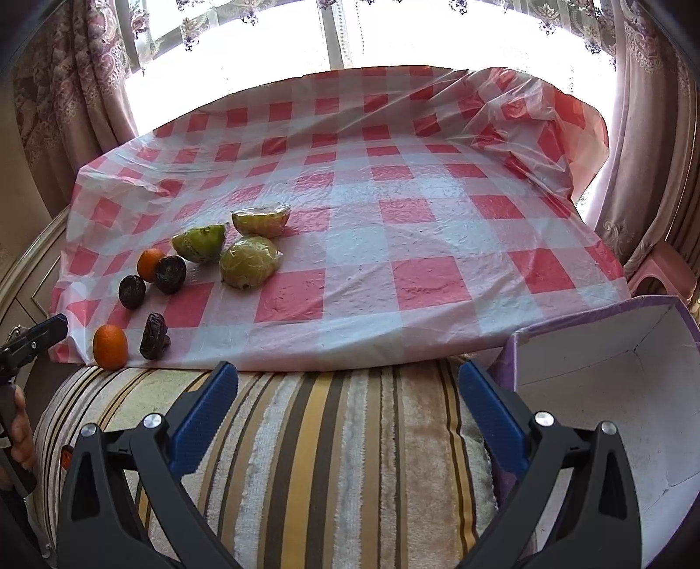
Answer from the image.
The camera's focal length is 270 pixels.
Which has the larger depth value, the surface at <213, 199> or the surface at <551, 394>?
the surface at <213, 199>
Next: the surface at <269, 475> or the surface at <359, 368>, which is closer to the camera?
the surface at <269, 475>
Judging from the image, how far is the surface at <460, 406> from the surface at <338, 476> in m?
0.097 metres
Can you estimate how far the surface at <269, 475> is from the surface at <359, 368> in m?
0.094 metres
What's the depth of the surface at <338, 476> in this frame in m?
0.109 metres
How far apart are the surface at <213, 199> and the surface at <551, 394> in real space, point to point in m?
0.560 metres
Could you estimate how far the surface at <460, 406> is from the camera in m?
0.161 metres
